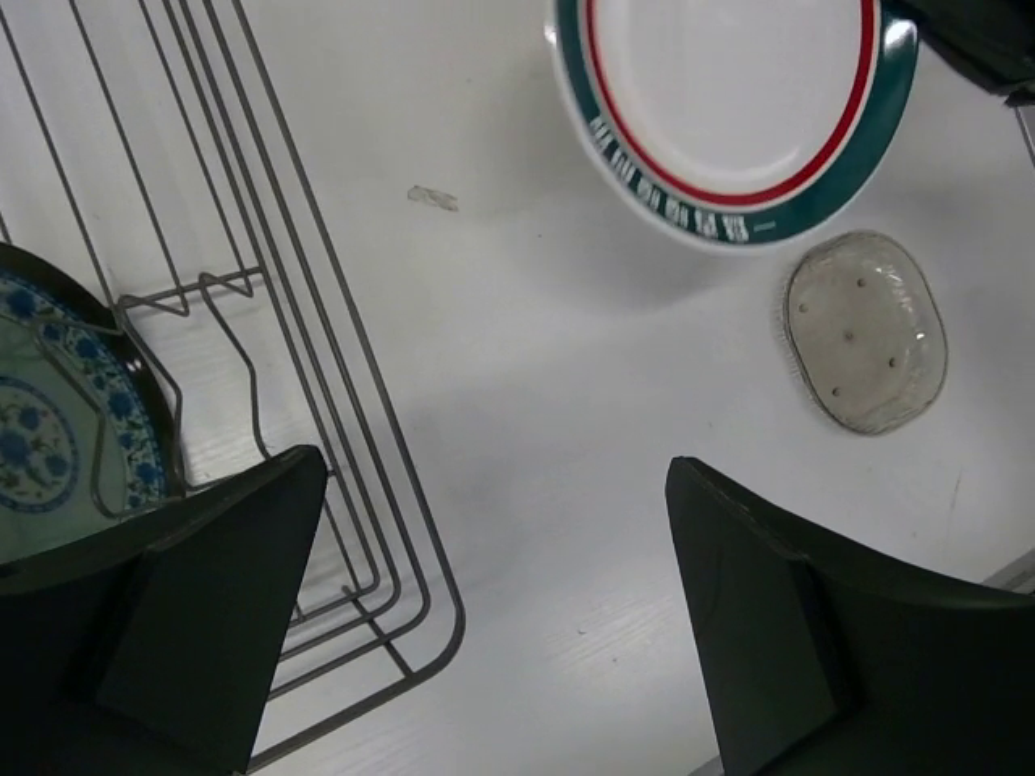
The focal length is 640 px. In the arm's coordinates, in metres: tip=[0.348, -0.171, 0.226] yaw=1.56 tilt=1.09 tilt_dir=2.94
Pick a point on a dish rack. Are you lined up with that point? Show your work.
Dish rack: at (202, 311)
Where the gripper would land if lowered straight down: (375, 486)
Error right in the picture ≈ -0.093 m
Error up in the picture ≈ 0.089 m
Picture right, in the arm's axes = (cos(yaw), sin(yaw)) = (cos(1.56), sin(1.56)) = (0.011, 1.000)
Picture up, in the arm's axes = (-sin(yaw), cos(yaw)) = (-1.000, 0.011)
Move = error right * picture right + error up * picture up = -0.093 * (0.011, 1.000) + 0.089 * (-1.000, 0.011) = (-0.090, -0.092) m
Goal = tip + move = (0.348, -0.171) + (-0.090, -0.092) = (0.258, -0.263) m
Length of the move = sqrt((-0.090)^2 + (-0.092)^2) = 0.129 m
Lined up (within 0.02 m)? 0.129 >= 0.02, so no
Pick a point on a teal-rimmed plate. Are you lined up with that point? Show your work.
Teal-rimmed plate: at (738, 120)
Where the gripper would land if lowered straight down: (375, 486)
Error right in the picture ≈ 0.127 m
Error up in the picture ≈ 0.155 m
Picture right, in the arm's axes = (cos(yaw), sin(yaw)) = (cos(1.56), sin(1.56)) = (0.011, 1.000)
Picture up, in the arm's axes = (-sin(yaw), cos(yaw)) = (-1.000, 0.011)
Move = error right * picture right + error up * picture up = 0.127 * (0.011, 1.000) + 0.155 * (-1.000, 0.011) = (-0.154, 0.129) m
Goal = tip + move = (0.348, -0.171) + (-0.154, 0.129) = (0.194, -0.042) m
Length of the move = sqrt((-0.154)^2 + 0.129^2) = 0.201 m
Lined up (within 0.02 m)? 0.201 >= 0.02, so no
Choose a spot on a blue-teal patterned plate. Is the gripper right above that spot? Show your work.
Blue-teal patterned plate: at (49, 424)
Where the gripper would land if lowered straight down: (375, 486)
Error right in the picture ≈ -0.137 m
Error up in the picture ≈ 0.021 m
Picture right, in the arm's axes = (cos(yaw), sin(yaw)) = (cos(1.56), sin(1.56)) = (0.011, 1.000)
Picture up, in the arm's axes = (-sin(yaw), cos(yaw)) = (-1.000, 0.011)
Move = error right * picture right + error up * picture up = -0.137 * (0.011, 1.000) + 0.021 * (-1.000, 0.011) = (-0.023, -0.137) m
Goal = tip + move = (0.348, -0.171) + (-0.023, -0.137) = (0.325, -0.308) m
Length of the move = sqrt((-0.023)^2 + (-0.137)^2) = 0.139 m
Lined up (within 0.02 m)? 0.139 >= 0.02, so no
